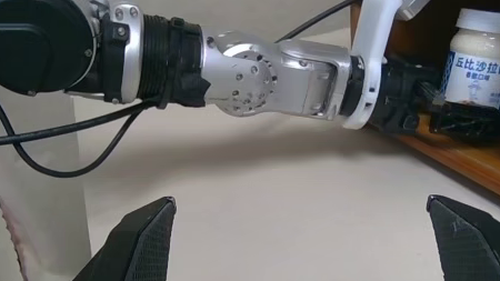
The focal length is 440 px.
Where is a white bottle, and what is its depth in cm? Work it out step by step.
Location: (488, 48)
Edge pixels: (476, 104), (497, 12)
Size in pixels = sqrt((497 - 476)^2 + (104 - 12)^2) = 94 px
Physical size: about 6.4 cm
Distance from the camera = focal length * physical size / size in pixels = 440 * 6.4 / 94 = 30.0 cm
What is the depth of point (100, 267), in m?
0.077
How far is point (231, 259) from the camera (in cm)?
29.6
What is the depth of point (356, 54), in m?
0.331
